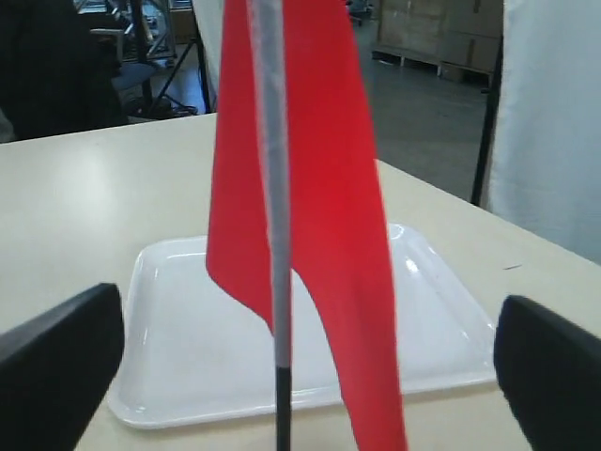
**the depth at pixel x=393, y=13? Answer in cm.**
Roughly 491.4cm

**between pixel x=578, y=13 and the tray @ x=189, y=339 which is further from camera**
Pixel x=578, y=13

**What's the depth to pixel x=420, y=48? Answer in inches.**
Roughly 188.3in

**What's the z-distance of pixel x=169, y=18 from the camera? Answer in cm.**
Roughly 388.2cm

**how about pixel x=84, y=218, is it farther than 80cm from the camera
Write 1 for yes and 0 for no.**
0

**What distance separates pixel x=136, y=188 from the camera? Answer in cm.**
Roughly 57.5cm

